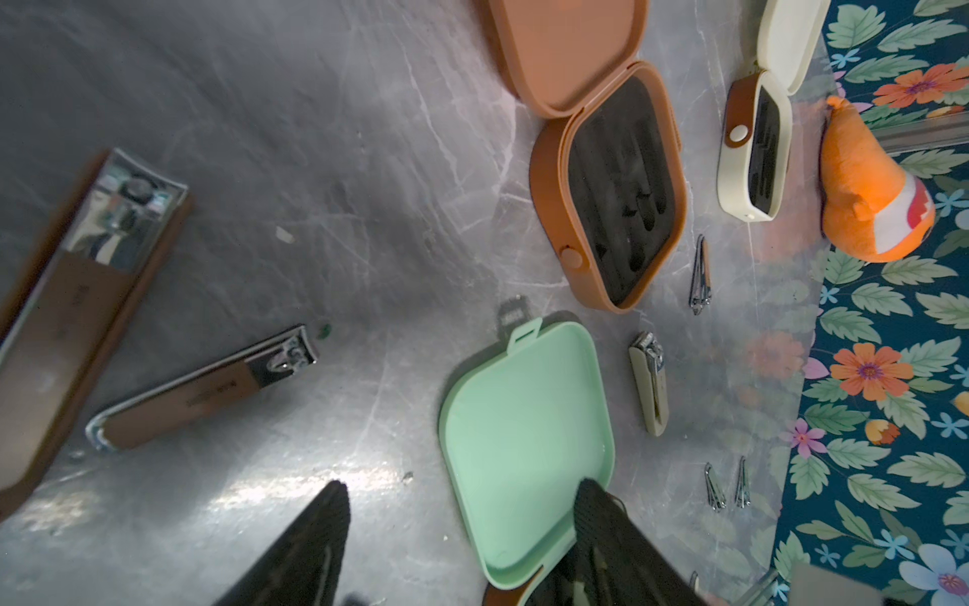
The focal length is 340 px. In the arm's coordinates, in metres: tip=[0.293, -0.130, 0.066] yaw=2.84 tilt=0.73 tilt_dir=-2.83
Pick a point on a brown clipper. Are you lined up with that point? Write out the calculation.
Brown clipper: pixel (205, 390)
Going straight down, the gripper lands at: (392, 428)
Error right in the picture ≈ -0.058 m
Error up in the picture ≈ 0.028 m
Picture right, in the arm's axes = (cos(yaw), sin(yaw)) = (cos(2.84), sin(2.84)) = (-0.955, 0.297)
Picture up, in the arm's axes = (-sin(yaw), cos(yaw)) = (-0.297, -0.955)
Move = error right * picture right + error up * picture up = -0.058 * (-0.955, 0.297) + 0.028 * (-0.297, -0.955) = (0.047, -0.044) m
Target = tip + move = (0.293, -0.130) + (0.047, -0.044) = (0.340, -0.174) m
Distance to move = sqrt(0.047^2 + (-0.044)^2) = 0.064 m
Lined up (within 0.02 m)? 0.064 >= 0.02, so no
